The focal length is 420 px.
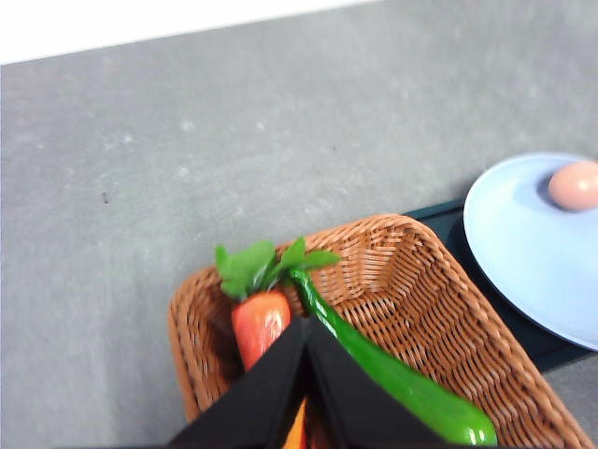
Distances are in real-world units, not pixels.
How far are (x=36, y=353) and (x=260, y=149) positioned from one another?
0.28 m

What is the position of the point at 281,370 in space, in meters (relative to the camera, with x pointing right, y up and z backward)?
(-0.006, -0.032, -0.092)

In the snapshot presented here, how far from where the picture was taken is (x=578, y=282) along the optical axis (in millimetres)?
361

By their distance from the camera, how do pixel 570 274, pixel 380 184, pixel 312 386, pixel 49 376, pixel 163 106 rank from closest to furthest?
pixel 312 386, pixel 49 376, pixel 570 274, pixel 380 184, pixel 163 106

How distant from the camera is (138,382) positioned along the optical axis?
313mm

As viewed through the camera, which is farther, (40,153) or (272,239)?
(40,153)

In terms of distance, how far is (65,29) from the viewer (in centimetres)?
55.8

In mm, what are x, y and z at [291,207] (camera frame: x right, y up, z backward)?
(-20, 16, -417)

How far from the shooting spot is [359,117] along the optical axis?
1.654 ft

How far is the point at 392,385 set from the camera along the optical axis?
271mm

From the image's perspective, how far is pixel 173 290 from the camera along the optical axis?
360 mm

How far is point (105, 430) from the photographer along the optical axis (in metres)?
0.29

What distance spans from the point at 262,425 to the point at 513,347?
237mm

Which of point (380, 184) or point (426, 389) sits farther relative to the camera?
point (380, 184)

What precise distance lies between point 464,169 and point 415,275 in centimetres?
18.0

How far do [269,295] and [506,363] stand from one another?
0.15 meters

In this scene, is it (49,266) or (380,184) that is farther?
(380,184)

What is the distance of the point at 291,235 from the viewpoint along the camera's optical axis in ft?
1.30

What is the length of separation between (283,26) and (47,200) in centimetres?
40.8

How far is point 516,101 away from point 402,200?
22.7 centimetres

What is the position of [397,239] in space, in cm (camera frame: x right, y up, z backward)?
(6.6, -1.2, -32.6)

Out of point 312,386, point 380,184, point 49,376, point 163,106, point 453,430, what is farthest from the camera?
point 163,106

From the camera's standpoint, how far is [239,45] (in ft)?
1.97
